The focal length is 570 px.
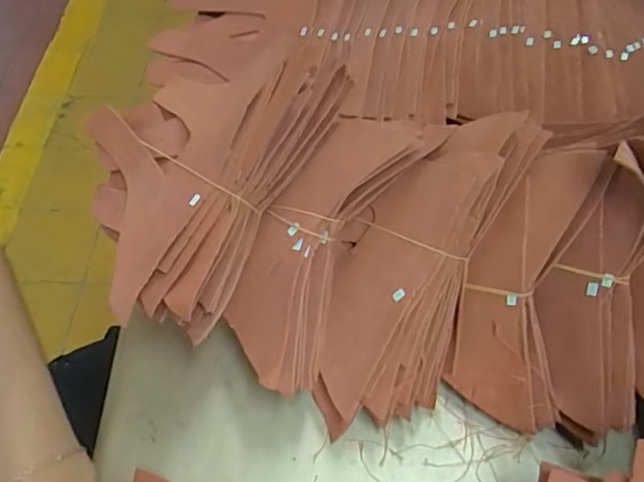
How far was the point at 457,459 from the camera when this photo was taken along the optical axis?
1.194ft

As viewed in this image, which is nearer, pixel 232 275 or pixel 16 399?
pixel 16 399

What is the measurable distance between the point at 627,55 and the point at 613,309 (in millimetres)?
284

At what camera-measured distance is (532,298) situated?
1.144ft

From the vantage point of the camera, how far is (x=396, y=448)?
367 millimetres

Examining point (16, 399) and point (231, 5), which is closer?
point (16, 399)

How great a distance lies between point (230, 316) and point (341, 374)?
0.080 metres

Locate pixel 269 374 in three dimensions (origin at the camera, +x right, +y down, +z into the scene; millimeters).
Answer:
(-32, 81, 343)

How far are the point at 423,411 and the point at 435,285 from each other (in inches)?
3.79

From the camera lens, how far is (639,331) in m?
0.343

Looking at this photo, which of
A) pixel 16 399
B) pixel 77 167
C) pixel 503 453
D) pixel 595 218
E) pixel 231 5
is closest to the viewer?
pixel 16 399

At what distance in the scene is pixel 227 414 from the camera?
1.241 ft

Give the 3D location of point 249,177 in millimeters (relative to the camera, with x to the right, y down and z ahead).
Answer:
(-43, -38, 336)

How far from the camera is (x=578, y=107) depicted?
48.7 centimetres

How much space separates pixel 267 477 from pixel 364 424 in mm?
70

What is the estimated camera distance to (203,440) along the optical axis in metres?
0.368

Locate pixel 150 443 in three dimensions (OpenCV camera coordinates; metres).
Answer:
(-0.110, 0.130, 0.364)

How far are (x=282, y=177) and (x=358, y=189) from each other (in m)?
0.049

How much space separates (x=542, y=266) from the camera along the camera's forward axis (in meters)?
0.348

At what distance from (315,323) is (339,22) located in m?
0.303

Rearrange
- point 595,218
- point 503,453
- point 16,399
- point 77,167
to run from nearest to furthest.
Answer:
point 16,399
point 595,218
point 503,453
point 77,167

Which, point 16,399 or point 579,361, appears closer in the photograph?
point 16,399

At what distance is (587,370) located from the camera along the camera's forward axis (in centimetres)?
34.7
